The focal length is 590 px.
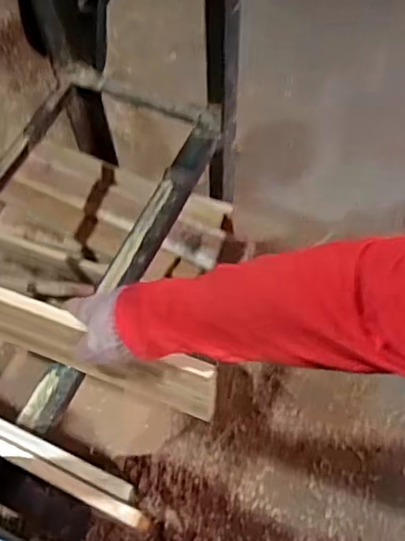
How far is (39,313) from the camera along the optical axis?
59.4cm

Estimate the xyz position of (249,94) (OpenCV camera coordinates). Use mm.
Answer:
(123, -467, 1564)

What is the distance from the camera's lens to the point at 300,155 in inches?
66.32

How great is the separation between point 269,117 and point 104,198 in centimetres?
69.7

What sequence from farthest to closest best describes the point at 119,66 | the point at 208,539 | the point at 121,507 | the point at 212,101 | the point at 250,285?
the point at 119,66
the point at 208,539
the point at 212,101
the point at 121,507
the point at 250,285

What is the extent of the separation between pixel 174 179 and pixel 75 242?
1.027ft

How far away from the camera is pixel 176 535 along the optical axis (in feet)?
3.490

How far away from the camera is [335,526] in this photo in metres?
1.082

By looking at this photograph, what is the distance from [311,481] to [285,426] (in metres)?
0.109

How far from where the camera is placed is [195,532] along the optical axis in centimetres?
107.3

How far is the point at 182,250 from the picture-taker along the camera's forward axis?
1046mm

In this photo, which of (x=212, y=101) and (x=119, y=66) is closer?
(x=212, y=101)

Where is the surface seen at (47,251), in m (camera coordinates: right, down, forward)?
(-0.298, -0.037, 1.111)

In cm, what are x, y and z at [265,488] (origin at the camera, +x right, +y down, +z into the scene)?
(11.6, 40.7, 112.2)

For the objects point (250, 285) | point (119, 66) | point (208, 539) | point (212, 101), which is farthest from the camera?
point (119, 66)

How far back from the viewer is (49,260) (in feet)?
3.653

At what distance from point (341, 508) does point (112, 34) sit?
54.90 inches

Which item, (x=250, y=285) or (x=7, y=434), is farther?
(x=7, y=434)

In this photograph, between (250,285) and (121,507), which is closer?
(250,285)

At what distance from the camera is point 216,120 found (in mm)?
909

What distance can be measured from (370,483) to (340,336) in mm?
867

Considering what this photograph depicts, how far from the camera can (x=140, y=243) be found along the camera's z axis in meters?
0.830

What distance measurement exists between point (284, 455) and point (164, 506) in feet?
0.818
